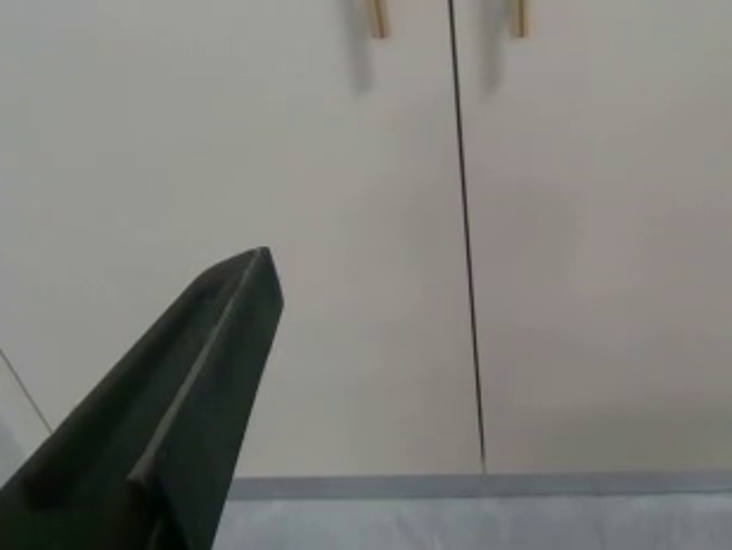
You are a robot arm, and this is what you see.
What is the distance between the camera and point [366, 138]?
I'd say 514 mm.

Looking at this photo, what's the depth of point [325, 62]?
It's 487 mm away.

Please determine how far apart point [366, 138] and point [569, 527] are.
roughly 473 mm

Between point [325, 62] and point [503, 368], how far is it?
283 mm

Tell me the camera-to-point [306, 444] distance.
About 717 mm.

